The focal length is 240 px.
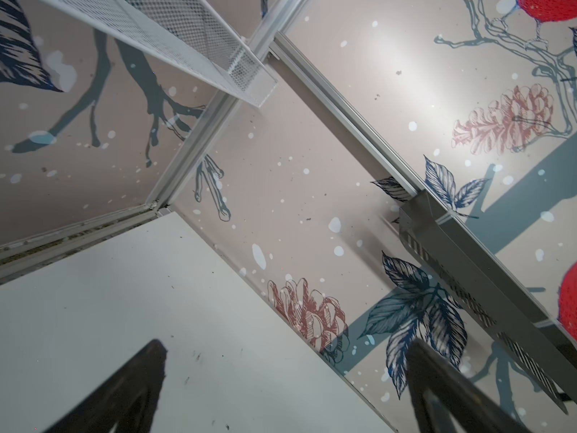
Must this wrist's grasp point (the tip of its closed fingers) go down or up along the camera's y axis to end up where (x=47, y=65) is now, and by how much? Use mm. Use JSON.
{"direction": "up", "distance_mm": 188}

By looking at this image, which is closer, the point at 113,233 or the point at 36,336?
the point at 36,336

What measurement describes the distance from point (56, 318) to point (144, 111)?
290 millimetres

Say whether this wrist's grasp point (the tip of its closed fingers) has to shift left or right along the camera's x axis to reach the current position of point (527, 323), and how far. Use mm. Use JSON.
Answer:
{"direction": "right", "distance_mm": 361}

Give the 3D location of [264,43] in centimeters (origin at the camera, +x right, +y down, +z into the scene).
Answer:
(-4.6, -31.0, 45.8)

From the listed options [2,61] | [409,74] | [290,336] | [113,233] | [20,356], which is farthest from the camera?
[290,336]

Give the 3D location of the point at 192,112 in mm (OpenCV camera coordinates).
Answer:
(-194, -197, 484)

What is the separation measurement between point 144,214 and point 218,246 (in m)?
0.186

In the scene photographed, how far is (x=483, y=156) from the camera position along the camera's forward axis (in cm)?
48.5

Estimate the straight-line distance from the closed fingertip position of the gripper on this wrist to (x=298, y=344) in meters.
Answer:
0.535

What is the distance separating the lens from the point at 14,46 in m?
0.204

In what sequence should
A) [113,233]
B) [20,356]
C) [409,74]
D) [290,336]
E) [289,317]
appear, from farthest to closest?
1. [289,317]
2. [290,336]
3. [409,74]
4. [113,233]
5. [20,356]

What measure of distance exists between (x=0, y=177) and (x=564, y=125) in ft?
2.836

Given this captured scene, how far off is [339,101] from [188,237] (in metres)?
0.420

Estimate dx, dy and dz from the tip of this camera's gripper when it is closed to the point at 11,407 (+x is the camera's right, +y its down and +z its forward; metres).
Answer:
(-0.258, 0.119, 0.132)

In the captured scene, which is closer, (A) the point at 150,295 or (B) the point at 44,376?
(B) the point at 44,376

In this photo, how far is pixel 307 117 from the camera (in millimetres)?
520

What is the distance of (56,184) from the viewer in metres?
0.340

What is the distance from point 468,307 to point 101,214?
685 mm

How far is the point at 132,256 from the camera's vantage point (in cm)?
41.7

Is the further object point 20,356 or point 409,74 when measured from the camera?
point 409,74

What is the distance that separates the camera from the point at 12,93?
8.86 inches

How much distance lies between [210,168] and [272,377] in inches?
17.38

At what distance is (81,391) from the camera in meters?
0.268

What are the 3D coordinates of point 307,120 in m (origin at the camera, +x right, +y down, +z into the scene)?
(0.040, -0.195, 0.522)

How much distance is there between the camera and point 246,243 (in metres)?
0.618

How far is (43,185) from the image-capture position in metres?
0.325
